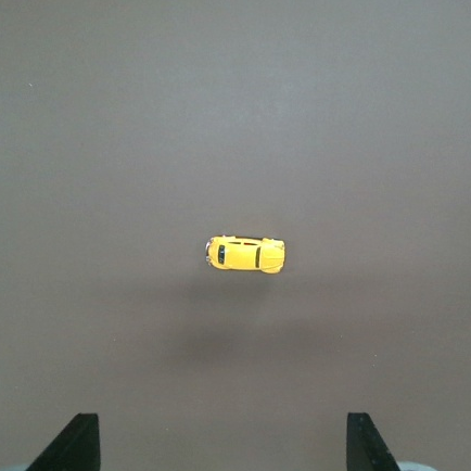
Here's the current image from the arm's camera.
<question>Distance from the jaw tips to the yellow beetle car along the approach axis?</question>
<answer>41.0 centimetres</answer>
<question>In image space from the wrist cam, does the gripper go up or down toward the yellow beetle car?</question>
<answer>Up</answer>
